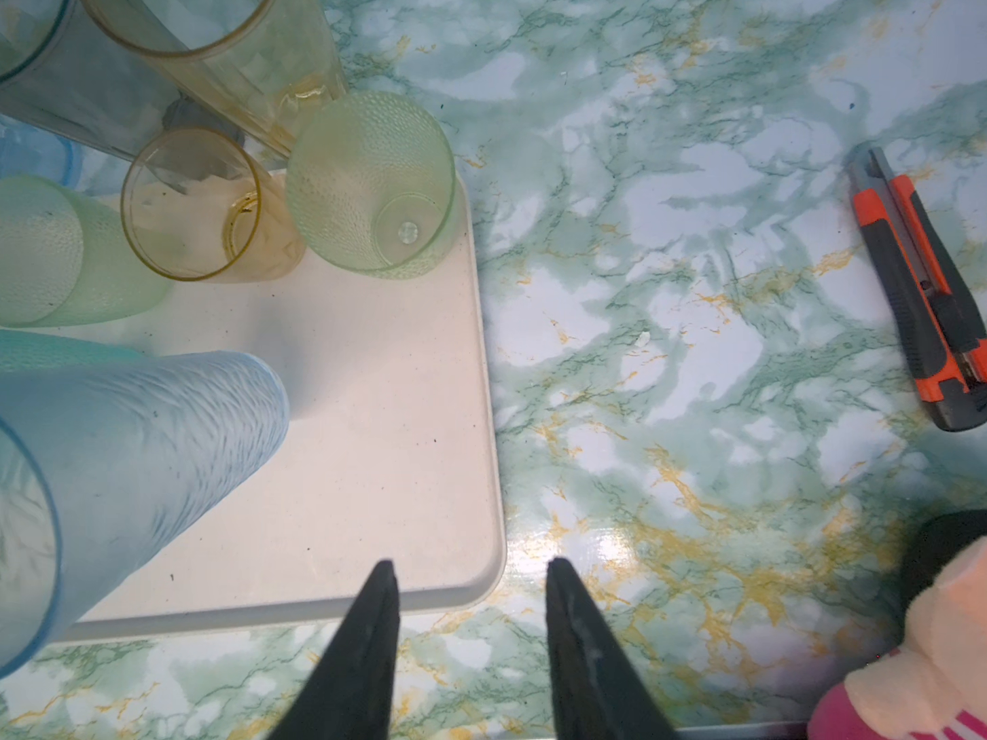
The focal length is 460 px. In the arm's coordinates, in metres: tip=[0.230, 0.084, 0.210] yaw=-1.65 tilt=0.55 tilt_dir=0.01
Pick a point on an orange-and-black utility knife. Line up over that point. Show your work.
Orange-and-black utility knife: pixel (938, 316)
Spot straight below the gripper: (482, 432)
Gap right in the image ~ 0.266 m
Gap up in the image ~ 0.065 m
Image right, in the arm's axes = (cos(yaw), sin(yaw)) = (cos(-1.65), sin(-1.65)) = (-0.079, -0.997)
Image up, in the arm's axes = (-sin(yaw), cos(yaw)) = (0.997, -0.079)
Move = gap right * image right + gap up * image up = 0.266 * (-0.079, -0.997) + 0.065 * (0.997, -0.079) = (0.044, -0.270) m
Goal = tip + move = (0.230, 0.084) + (0.044, -0.270) = (0.274, -0.186) m
Distance to move = sqrt(0.044**2 + (-0.270)**2) = 0.274 m
Already lined up (within 0.02 m)? 0.274 >= 0.02, so no
